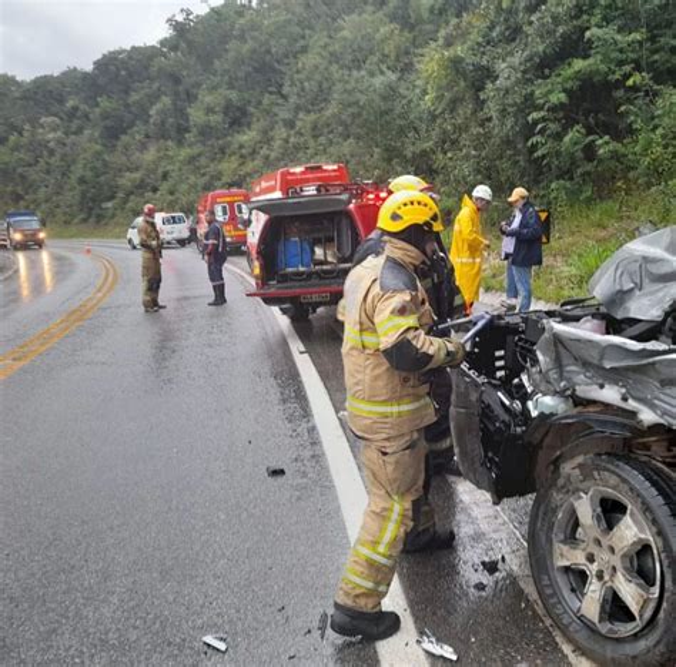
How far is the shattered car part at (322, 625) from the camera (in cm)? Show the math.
Edge pixels: (324, 610), (320, 640)
Real size ≈ 12.5 cm
Size in pixels = sqrt((324 - 320)^2 + (640 - 610)^2) = 30 px
Focal length ≈ 690 px
Depth = focal length * real size / size in pixels = 690 * 12.5 / 30 = 287.5 cm
